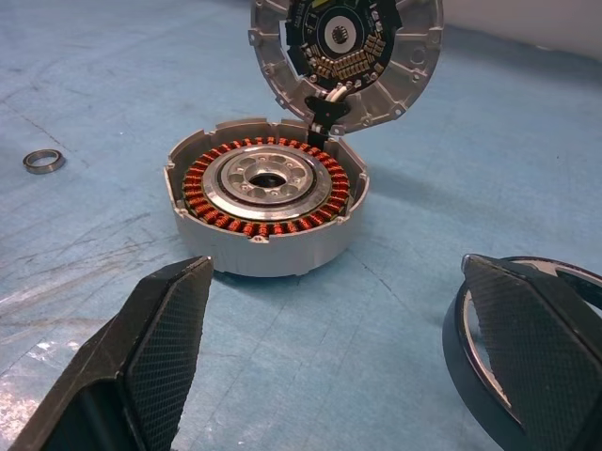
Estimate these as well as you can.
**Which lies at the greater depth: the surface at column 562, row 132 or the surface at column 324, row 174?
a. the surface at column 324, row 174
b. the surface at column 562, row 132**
b.

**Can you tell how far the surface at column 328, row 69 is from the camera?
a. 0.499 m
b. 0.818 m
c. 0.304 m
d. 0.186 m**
d.

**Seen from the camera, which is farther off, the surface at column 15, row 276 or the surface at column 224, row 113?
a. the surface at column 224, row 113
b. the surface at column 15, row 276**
a.

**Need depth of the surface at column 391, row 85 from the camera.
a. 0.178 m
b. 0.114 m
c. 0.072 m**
a.

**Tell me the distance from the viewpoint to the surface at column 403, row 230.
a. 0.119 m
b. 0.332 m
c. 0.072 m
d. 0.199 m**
d.

